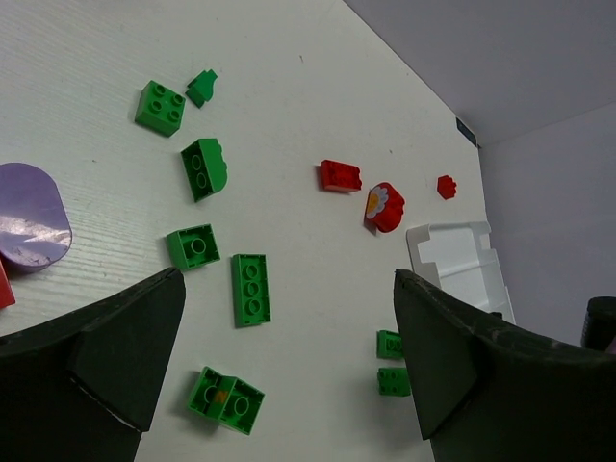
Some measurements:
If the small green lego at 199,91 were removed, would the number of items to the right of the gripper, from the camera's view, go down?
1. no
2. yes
1. no
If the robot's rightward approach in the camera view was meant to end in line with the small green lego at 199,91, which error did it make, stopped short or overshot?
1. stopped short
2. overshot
2. overshot
